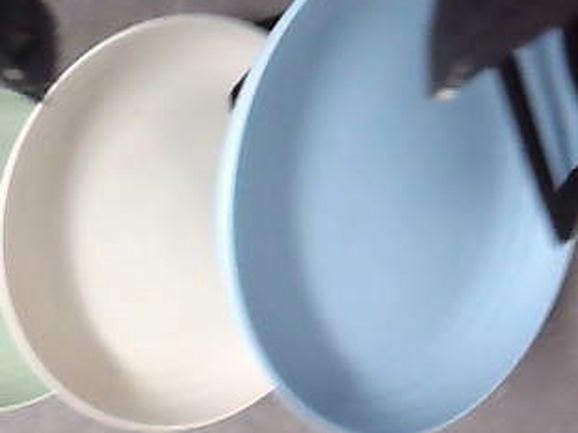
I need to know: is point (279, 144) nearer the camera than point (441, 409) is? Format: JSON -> {"estimate": true}
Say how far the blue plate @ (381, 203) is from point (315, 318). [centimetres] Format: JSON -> {"estimate_cm": 5.9}
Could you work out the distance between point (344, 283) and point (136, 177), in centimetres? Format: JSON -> {"estimate_cm": 11.6}
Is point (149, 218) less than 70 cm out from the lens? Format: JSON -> {"estimate": true}
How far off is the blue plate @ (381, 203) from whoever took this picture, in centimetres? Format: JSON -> {"estimate_cm": 36.0}
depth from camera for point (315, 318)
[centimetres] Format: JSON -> {"estimate_cm": 34.0}
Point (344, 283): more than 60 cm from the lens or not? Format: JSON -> {"estimate": false}
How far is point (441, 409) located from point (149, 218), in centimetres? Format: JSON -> {"estimate_cm": 16.2}
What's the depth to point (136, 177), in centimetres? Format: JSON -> {"estimate_cm": 39.9}
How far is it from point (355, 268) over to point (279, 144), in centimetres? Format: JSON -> {"estimate_cm": 7.1}
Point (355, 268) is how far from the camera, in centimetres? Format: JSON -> {"estimate_cm": 35.5}
